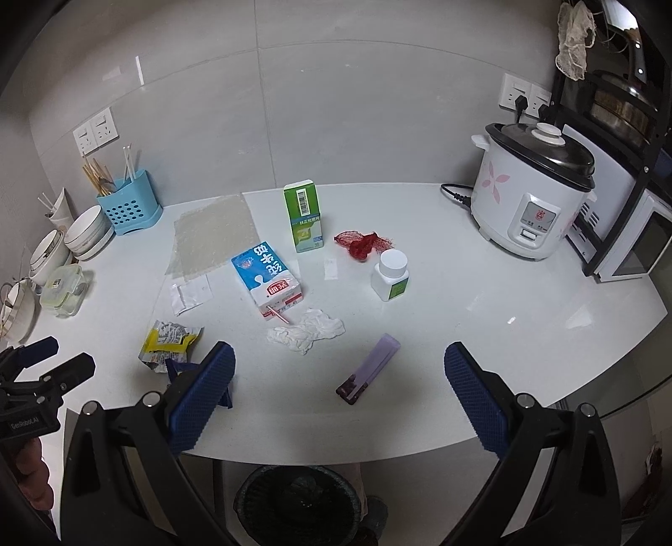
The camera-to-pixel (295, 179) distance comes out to 557 millimeters.
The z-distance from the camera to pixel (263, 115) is 431 millimeters.
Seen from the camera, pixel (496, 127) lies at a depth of 378 millimeters.
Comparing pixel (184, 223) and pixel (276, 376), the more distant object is pixel (184, 223).
